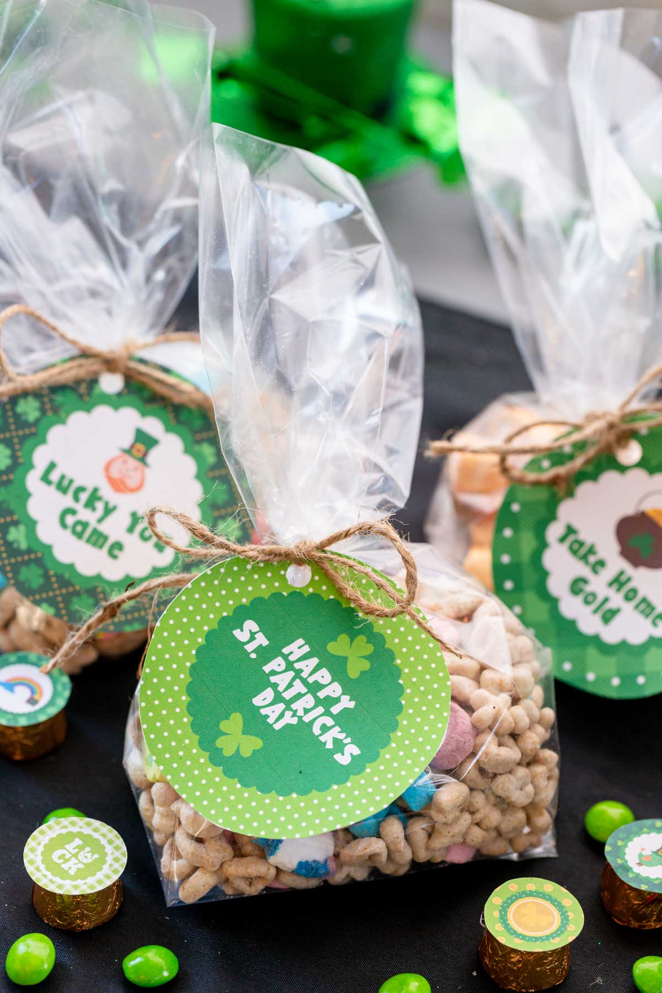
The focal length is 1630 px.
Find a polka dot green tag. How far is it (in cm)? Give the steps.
Location: (289, 702)
Edge pixels: (146, 669), (441, 735)
Apparent span = √((441 − 146)² + (735 − 669)²) = 302 px
True span ≈ 7.1 cm
Distance = focal length × true span ÷ apparent span = 1630 × 7.1 ÷ 302 = 38.3 cm
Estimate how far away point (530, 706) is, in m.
0.40
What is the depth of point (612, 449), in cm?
45.0
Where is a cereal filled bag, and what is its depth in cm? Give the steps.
Location: (326, 584)
Edge pixels: (285, 149), (356, 876)
Apparent span = √((356 − 285)² + (876 − 149)²) = 730 px
True span ≈ 17.5 cm
Distance = focal length × true span ÷ apparent span = 1630 × 17.5 ÷ 730 = 39.1 cm
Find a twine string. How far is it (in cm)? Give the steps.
Location: (271, 554)
Edge pixels: (71, 631), (414, 566)
Apparent span = √((414 − 71)² + (631 − 566)²) = 349 px
True span ≈ 8.3 cm
Distance = focal length × true span ÷ apparent span = 1630 × 8.3 ÷ 349 = 38.8 cm
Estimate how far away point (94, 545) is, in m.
0.44
